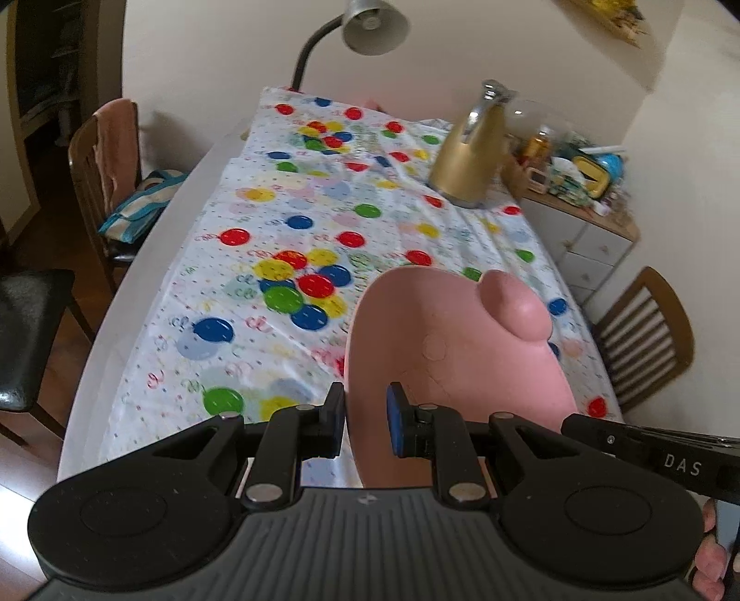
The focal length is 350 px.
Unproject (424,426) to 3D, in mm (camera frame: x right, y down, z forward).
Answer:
(17, 36, 99)

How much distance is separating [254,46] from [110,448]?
1054 millimetres

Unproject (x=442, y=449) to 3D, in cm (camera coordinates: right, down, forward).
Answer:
(1.8, 3.3, 7.6)

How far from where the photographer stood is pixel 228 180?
587mm

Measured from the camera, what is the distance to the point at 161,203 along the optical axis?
85.8cm

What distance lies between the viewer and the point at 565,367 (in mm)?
493

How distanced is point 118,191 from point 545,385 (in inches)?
44.94

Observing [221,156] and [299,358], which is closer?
[299,358]

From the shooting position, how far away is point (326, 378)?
388 millimetres

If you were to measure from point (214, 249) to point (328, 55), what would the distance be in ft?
2.483

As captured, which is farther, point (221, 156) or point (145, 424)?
point (221, 156)

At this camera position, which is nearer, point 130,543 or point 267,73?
point 130,543

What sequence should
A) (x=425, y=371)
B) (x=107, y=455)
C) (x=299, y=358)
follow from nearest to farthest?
(x=425, y=371)
(x=107, y=455)
(x=299, y=358)

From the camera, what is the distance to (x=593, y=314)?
1218 millimetres

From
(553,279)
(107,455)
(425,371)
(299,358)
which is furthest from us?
(553,279)

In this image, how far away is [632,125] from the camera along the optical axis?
0.952 meters

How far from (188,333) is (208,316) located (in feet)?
0.115

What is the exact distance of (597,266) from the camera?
1.088 metres

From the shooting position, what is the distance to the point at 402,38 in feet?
1.859

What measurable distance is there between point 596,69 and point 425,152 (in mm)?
814

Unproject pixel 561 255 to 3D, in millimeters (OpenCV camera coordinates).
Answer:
(666, -181, 1043)

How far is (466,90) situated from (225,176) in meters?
0.814

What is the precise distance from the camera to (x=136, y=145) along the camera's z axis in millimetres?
851
